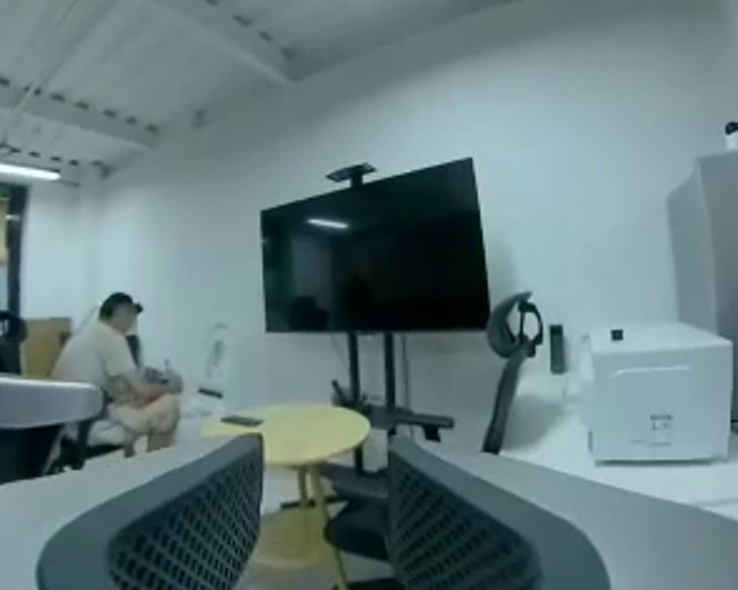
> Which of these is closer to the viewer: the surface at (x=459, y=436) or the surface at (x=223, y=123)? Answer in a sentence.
Of the surface at (x=459, y=436) and the surface at (x=223, y=123), nearest the camera position is the surface at (x=459, y=436).
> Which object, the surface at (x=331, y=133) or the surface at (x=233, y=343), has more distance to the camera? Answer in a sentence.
Of the two, the surface at (x=331, y=133) and the surface at (x=233, y=343), the farther is the surface at (x=233, y=343).
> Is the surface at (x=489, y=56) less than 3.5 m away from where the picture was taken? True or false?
true
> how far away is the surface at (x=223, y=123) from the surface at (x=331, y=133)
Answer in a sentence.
The direct distance between the surface at (x=331, y=133) and the surface at (x=223, y=123) works out to 1.37 m.
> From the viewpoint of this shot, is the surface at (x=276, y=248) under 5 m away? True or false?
true
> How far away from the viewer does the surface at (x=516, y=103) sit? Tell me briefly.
The surface at (x=516, y=103) sits 2.19 m from the camera.
